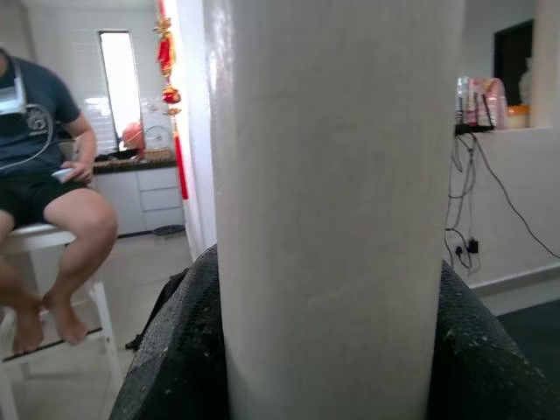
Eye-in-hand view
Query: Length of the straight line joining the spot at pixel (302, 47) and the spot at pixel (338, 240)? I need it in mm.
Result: Roughly 29 mm.
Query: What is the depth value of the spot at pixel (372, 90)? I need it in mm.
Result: Roughly 53 mm.
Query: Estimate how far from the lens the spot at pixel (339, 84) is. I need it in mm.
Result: Roughly 53 mm.
